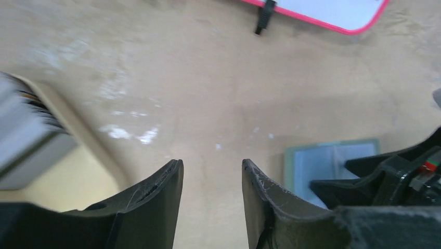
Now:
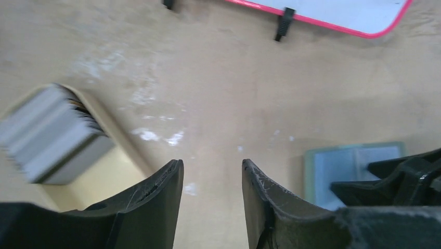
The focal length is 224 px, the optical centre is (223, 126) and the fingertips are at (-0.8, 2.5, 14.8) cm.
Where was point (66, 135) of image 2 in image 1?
[17, 133]
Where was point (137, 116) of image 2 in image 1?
[104, 112]
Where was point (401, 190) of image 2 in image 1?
[381, 190]
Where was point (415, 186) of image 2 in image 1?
[396, 186]
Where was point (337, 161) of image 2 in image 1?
[316, 158]
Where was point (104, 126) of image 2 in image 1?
[64, 123]
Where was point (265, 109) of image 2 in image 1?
[245, 105]
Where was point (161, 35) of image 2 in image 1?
[132, 22]
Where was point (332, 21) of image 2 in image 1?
[312, 16]
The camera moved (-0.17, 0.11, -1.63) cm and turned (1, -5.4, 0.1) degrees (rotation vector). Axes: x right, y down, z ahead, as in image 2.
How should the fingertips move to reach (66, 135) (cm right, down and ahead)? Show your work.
Same point in image 1: (17, 133)
Lens distortion: small
Without the rotation = (17, 133) rotated by (-1, 5.4, -0.1) degrees = (53, 137)
Parallax in x = 53 − 66 = -13 px
Pixels from centre = 53 − 223 = -170 px
Depth = (focal length × move right − pixels from centre × move ahead) / parallax = (224 × (-0.17) − (-170) × (-1.63)) / (-13) = (-38.08 − 277.1) / (-13) = -315.18 / (-13) = 24.2 cm
Right of the camera ≈ -17.2 cm
Down from the camera ≈ 1.0 cm
From the fingertips = (right, down, depth) − fingertips = (-17.2, 1.0, 24.2) − (-0.8, 2.5, 14.8) = (-16.4, -1.5, 9.4) cm
Between the fingers? no
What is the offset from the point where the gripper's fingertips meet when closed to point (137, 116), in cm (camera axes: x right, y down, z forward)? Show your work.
Same point in image 1: (104, 112)
Lens distortion: small
Without the rotation = (104, 112) rotated by (-1, 5.4, -0.1) degrees = (130, 117)
Parallax in x = 130 − 137 = -7 px, too small to triangulate
Depth by eye ≈ 29.6 cm
Right of the camera = (x − centre x) × depth / focal length = (137 − 223) × 29.6 / 224 = -11.4 cm
Down from the camera = (y − centre y) × depth / focal length = (116 − 126) × 29.6 / 224 = -1.3 cm
From the fingertips = (right, down, depth) − fingertips = (-11.4, -1.3, 29.6) − (-0.8, 2.5, 14.8) = (-10.6, -3.8, 14.8) cm
Between the fingers? no
